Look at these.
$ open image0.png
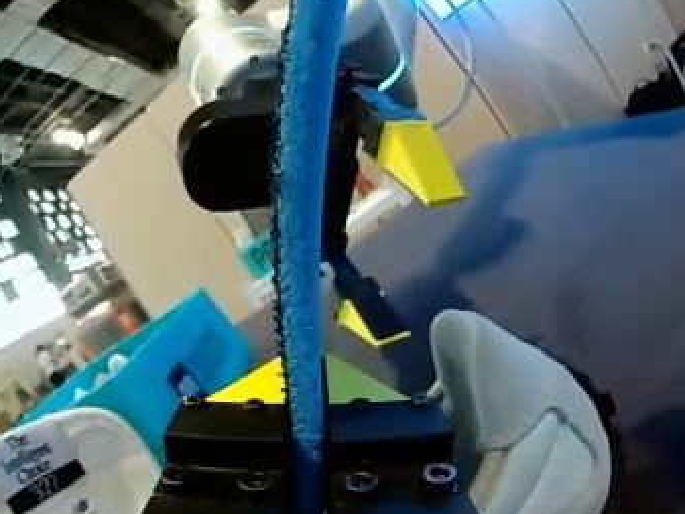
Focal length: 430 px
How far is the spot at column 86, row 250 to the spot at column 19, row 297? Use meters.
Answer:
1.70
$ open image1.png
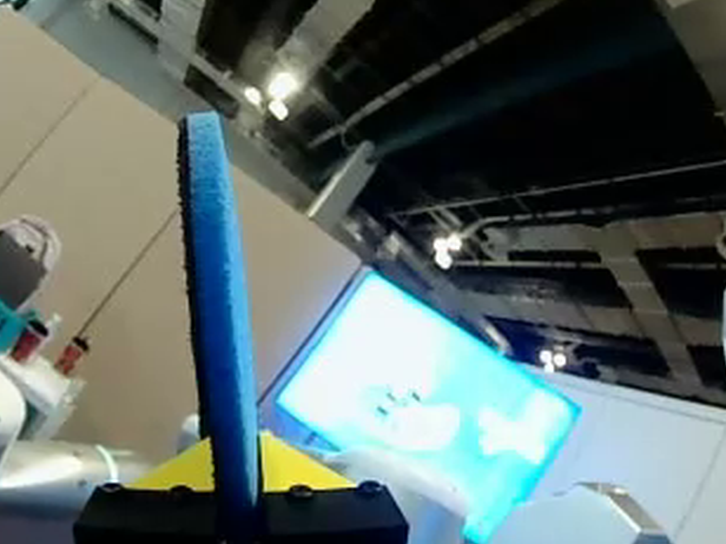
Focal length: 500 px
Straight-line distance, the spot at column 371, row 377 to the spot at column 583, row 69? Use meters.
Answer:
3.97
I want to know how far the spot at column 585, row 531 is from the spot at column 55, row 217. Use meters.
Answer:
2.21
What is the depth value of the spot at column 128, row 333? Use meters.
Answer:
1.92
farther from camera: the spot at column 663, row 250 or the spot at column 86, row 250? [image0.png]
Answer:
spot at column 86, row 250
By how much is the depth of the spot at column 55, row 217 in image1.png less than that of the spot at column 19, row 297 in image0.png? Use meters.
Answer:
4.37
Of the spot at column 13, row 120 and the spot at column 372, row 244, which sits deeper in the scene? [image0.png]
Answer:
spot at column 13, row 120
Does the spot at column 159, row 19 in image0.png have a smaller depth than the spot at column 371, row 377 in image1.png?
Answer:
no
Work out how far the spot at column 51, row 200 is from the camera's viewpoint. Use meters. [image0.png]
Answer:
6.59
